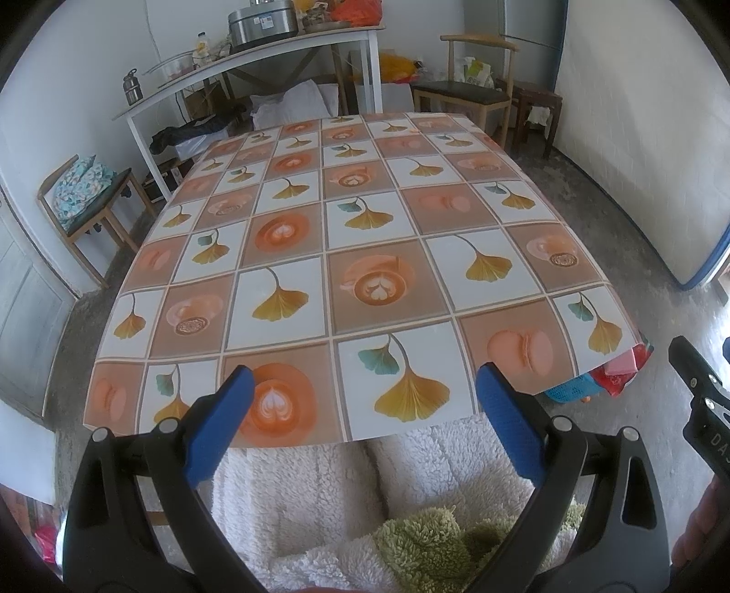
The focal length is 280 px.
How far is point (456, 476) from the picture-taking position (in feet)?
0.551

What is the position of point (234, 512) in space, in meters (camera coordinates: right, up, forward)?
(-0.101, -0.169, 0.147)

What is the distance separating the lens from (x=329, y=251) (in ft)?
0.932

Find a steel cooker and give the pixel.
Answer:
[262,20]

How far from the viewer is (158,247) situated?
1.067 feet

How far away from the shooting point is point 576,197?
3.611 feet

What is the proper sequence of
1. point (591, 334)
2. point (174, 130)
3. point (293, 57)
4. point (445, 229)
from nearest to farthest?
point (591, 334)
point (445, 229)
point (174, 130)
point (293, 57)

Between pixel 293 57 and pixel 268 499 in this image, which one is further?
pixel 293 57

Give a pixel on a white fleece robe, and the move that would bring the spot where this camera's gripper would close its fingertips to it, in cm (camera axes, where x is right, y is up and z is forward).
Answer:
(319,492), offset (-3.6, -11.7, 4.0)

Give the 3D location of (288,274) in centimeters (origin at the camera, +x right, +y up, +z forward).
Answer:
(-7.8, 1.6, 27.0)

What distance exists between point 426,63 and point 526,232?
7.542 ft

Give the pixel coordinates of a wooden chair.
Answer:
(86,214)

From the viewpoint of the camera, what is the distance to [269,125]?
123.5 cm

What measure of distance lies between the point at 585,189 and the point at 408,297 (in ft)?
5.293

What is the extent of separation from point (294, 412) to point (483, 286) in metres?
0.191

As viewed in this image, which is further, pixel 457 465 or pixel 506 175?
pixel 506 175

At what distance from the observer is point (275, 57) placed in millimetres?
1478

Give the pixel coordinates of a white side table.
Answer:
(254,55)

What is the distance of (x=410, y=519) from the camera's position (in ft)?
0.423

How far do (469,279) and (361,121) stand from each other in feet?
1.599

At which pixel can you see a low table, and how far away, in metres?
(346,255), 0.278 metres

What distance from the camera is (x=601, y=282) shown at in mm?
228
